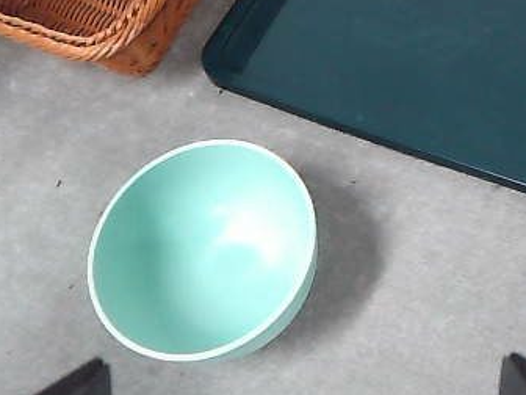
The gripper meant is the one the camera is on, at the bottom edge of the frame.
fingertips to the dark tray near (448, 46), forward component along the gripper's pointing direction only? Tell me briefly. 334 mm in the pointing direction.
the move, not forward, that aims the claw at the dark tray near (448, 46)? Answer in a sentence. 87 mm right and 9 mm up should do it.
